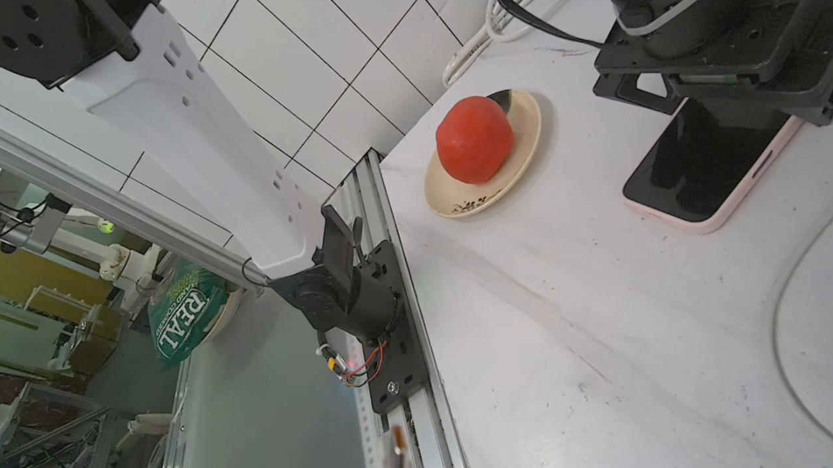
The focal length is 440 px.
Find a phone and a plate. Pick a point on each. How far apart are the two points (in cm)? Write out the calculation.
Phone: pixel (705, 163), depth ~ 31.1 cm
Plate: pixel (454, 199), depth ~ 49.5 cm
Offset across the image ~ 15.2 cm
Depth offset = 49.5 - 31.1 = 18.4 cm
Distance = sqrt(offset across the image**2 + depth offset**2) = sqrt(15.2**2 + 18.4**2) = 23.9 cm
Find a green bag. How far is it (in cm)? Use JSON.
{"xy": [191, 295], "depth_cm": 77.8}
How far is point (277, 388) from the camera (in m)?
0.611
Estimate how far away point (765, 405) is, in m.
0.240
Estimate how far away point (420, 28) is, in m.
0.608
